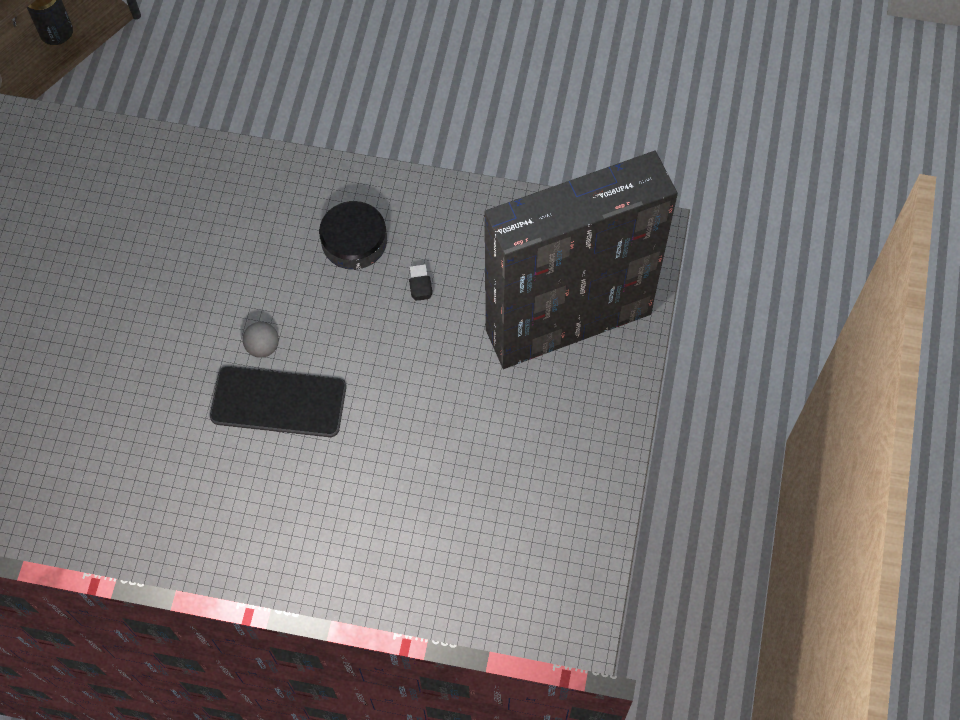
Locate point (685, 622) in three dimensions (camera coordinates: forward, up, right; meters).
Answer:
(2.533, -0.435, 0.340)

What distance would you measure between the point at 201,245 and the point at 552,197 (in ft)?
1.794

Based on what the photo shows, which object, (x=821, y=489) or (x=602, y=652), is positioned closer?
(x=602, y=652)

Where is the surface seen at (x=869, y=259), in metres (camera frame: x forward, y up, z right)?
(2.801, 0.184, 0.713)

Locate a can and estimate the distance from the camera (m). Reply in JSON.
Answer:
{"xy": [353, 235], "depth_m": 1.937}

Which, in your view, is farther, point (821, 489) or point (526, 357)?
point (821, 489)

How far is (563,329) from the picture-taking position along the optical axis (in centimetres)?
185.9

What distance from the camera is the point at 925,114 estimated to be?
2.925m

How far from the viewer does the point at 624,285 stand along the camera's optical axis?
1812mm

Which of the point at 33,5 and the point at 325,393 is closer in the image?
the point at 325,393

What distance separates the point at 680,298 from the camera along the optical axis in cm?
277.2

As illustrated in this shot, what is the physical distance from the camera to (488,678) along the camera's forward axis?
4.852ft

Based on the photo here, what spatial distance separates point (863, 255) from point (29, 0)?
158.3 centimetres

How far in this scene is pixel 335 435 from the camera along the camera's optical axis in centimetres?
186.3

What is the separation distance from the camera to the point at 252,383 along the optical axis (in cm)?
188.5

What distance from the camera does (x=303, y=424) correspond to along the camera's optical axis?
1863 mm

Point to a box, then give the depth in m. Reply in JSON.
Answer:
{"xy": [576, 258], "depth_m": 1.694}

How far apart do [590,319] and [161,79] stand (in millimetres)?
1427

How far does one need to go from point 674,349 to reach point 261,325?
1.052 m
